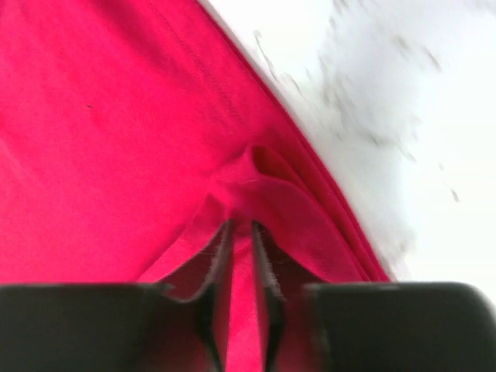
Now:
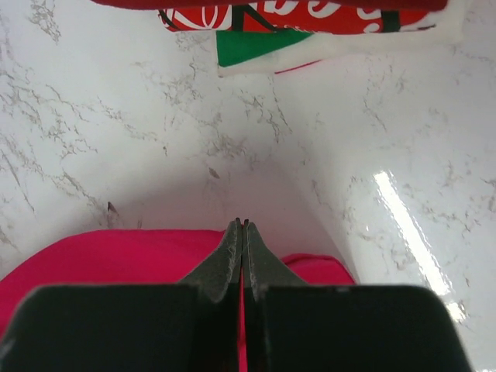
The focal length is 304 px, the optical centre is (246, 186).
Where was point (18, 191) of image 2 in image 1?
out of view
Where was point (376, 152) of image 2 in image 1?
out of view
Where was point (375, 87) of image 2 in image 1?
out of view
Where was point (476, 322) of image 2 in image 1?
out of view
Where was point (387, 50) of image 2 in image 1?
out of view
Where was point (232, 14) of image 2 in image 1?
out of view
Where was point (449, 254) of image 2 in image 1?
out of view
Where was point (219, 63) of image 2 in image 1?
out of view
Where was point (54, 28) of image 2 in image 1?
out of view
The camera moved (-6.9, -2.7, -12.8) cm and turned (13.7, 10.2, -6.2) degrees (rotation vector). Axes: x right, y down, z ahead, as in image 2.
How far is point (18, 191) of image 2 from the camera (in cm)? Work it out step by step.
Match in image 1: out of view, so can't triangulate
Depth by eye: about 36.9 cm
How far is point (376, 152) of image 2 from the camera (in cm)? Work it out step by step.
Match in image 1: out of view, so can't triangulate
Depth by eye: about 23.4 cm
